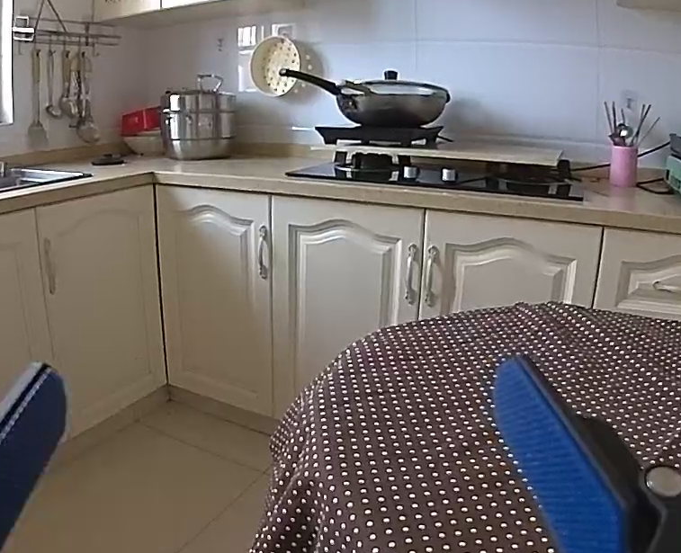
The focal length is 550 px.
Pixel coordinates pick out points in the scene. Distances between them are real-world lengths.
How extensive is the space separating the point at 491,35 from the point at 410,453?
1506 millimetres

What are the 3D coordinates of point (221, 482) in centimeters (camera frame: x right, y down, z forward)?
(-31.2, 57.5, 143.3)

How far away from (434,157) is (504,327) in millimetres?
721

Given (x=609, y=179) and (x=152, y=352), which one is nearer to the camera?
(x=609, y=179)

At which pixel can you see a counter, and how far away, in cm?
(184, 173), 154.2 cm

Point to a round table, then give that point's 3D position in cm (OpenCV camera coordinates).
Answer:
(454,512), at (8.8, 17.6, 38.3)

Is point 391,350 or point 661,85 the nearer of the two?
point 391,350

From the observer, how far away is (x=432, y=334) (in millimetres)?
702

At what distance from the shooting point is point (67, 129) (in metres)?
1.855

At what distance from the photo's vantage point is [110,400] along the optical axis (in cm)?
154.2

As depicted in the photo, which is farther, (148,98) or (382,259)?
(148,98)

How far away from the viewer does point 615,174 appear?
1.415 metres

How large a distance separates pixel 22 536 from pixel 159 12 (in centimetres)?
176.7

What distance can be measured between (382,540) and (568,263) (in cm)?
94.5

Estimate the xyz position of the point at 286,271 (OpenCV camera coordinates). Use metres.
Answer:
(-0.142, -0.014, 1.465)

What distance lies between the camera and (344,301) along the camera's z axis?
1.417 meters

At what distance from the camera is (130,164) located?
1748 mm

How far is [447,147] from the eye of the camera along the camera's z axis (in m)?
1.445

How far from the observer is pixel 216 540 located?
1.216 m

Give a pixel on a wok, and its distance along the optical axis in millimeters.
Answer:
(391, 101), 1442 millimeters
